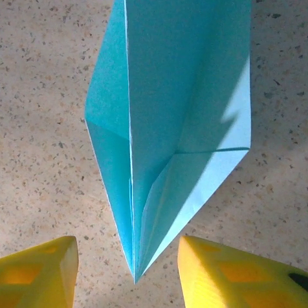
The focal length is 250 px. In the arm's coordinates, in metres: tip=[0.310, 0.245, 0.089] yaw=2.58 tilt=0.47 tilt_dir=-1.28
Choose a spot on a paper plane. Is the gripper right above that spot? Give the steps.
Paper plane: pixel (175, 127)
Spot straight below the gripper: (162, 199)
Error right in the image ~ 0.006 m
Error up in the image ~ 0.043 m
Image right, in the arm's axes = (cos(yaw), sin(yaw)) = (cos(2.58), sin(2.58)) = (-0.846, 0.533)
Image up, in the arm's axes = (-sin(yaw), cos(yaw)) = (-0.533, -0.846)
Move = error right * image right + error up * image up = 0.006 * (-0.846, 0.533) + 0.043 * (-0.533, -0.846) = (-0.028, -0.033) m
New position = tip + move = (0.310, 0.245) + (-0.028, -0.033) = (0.282, 0.212) m
Length of the move = sqrt((-0.028)**2 + (-0.033)**2) = 0.043 m
Lined up (within 0.02 m)? 0.043 >= 0.02, so no
